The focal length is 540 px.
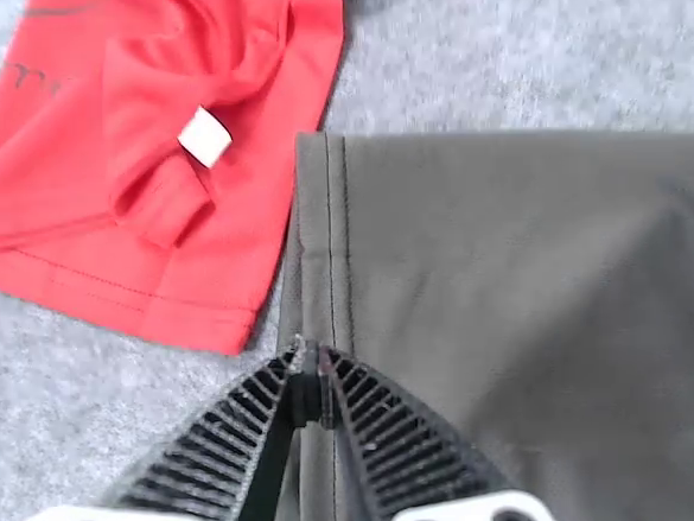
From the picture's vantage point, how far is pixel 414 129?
0.216 m

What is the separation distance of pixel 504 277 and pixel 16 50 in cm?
22.8

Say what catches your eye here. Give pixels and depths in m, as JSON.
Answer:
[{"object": "red shirt", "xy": [150, 126], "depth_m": 0.207}]

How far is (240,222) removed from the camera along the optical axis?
0.212 m

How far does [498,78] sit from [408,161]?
49 mm

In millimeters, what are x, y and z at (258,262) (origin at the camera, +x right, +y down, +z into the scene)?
(-34, 1, 209)

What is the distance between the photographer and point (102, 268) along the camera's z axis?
8.55 inches

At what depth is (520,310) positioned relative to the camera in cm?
19.6

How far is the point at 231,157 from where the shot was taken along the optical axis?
219 mm

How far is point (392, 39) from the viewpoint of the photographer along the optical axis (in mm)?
225

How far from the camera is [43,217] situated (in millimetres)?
222

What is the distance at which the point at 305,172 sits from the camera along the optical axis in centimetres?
21.7

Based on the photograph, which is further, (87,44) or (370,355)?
(87,44)

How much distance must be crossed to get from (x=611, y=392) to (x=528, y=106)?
0.109 m

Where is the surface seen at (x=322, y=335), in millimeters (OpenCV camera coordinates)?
(-9, 28, 202)

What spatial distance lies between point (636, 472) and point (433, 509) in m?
0.138
